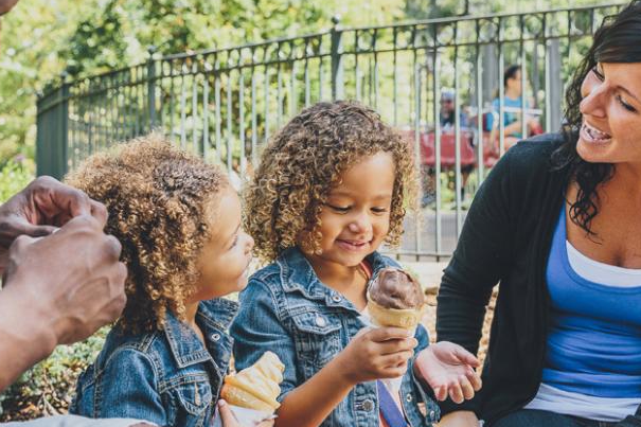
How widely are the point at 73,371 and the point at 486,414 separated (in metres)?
2.33

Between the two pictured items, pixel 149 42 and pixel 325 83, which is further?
pixel 149 42

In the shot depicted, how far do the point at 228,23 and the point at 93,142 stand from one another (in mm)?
2249

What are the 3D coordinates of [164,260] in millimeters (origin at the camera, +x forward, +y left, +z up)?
(2068, 339, -101)

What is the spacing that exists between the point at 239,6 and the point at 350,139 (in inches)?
377

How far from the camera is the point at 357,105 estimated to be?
2.64 m

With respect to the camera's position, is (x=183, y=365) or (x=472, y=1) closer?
(x=183, y=365)

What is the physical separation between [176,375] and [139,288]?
0.20m

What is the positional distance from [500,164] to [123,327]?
1.16m

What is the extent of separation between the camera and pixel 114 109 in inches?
402

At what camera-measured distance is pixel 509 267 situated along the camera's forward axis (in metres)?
2.64

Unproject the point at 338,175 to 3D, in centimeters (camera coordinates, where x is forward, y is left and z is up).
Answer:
(243, -5, 10)

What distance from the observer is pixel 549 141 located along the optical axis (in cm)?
268

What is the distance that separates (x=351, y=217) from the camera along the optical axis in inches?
95.4

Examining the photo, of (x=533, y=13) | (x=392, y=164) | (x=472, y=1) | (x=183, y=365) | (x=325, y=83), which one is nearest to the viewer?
(x=183, y=365)

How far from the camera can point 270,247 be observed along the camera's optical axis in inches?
99.5

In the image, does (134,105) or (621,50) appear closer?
(621,50)

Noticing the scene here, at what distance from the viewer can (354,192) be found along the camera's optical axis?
244cm

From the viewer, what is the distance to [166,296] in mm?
2054

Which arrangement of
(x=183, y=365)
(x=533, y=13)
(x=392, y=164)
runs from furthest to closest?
(x=533, y=13) > (x=392, y=164) > (x=183, y=365)

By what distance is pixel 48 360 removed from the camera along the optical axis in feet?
13.3

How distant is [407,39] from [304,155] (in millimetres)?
5407

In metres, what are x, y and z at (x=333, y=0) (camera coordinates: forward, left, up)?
(12.60, -0.17, 2.85)
